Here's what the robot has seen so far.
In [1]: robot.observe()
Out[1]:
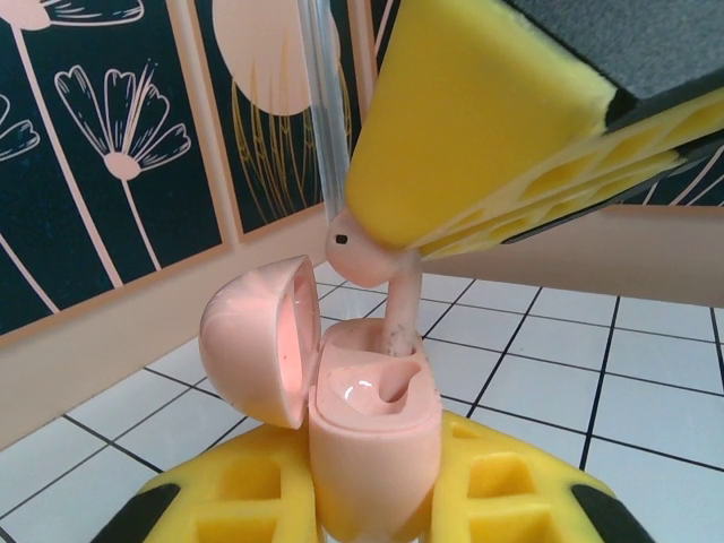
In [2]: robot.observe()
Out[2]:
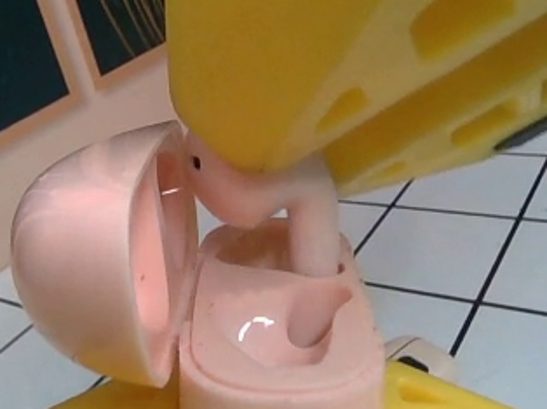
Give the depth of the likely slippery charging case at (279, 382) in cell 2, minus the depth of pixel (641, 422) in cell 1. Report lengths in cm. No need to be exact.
-32
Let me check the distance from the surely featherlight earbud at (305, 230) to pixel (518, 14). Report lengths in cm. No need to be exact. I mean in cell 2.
3
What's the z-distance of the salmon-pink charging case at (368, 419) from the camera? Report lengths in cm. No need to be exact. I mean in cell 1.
7
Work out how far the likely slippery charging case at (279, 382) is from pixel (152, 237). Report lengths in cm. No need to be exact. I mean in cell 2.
2
